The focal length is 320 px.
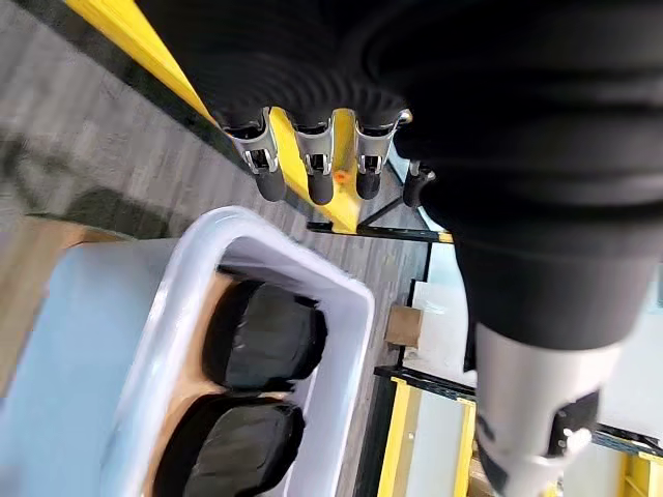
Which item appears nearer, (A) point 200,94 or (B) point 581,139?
(B) point 581,139

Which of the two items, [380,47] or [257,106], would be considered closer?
[380,47]

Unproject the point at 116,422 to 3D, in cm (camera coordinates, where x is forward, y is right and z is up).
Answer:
(16.1, -11.0, -7.7)

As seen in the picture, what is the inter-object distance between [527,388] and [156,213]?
0.62m

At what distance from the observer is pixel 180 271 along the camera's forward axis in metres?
0.17

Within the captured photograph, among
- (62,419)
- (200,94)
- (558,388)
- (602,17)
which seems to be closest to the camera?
(602,17)

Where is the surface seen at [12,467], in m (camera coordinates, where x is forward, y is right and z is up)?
(0.237, -0.243, -0.150)

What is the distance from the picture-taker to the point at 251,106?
0.09m

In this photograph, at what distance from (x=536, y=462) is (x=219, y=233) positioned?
17.5 centimetres

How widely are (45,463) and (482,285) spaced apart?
0.993ft

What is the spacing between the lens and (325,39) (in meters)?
0.06

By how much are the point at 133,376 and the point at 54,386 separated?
0.457 feet

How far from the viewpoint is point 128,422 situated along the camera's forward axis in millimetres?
159

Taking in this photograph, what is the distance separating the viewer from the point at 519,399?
0.07 meters

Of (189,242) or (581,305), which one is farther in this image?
(189,242)

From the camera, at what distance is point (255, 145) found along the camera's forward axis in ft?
0.45

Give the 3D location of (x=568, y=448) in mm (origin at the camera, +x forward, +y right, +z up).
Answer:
(67, 48, -38)

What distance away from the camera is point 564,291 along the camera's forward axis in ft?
0.17

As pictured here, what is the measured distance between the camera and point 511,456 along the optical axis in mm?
74

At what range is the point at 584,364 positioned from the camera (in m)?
0.06

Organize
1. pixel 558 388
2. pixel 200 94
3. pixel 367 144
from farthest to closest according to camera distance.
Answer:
pixel 367 144
pixel 200 94
pixel 558 388

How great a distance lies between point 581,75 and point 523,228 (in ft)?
0.07

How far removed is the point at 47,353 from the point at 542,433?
13.30 inches
